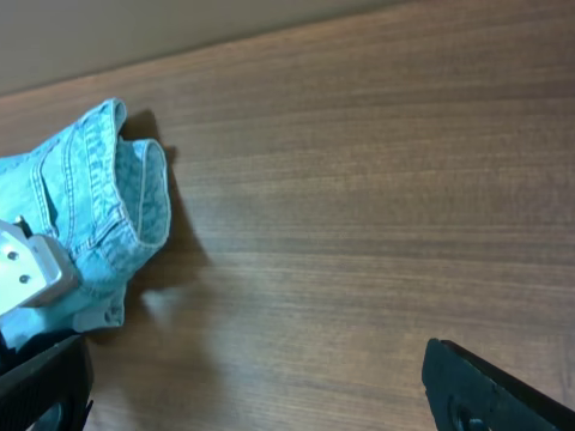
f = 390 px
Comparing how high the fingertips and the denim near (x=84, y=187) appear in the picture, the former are lower.
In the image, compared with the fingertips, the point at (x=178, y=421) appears lower.
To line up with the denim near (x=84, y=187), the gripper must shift left.
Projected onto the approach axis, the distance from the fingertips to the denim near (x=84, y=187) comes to 24 cm.
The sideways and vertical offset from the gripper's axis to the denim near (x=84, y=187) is 16 cm to the left and 5 cm down.
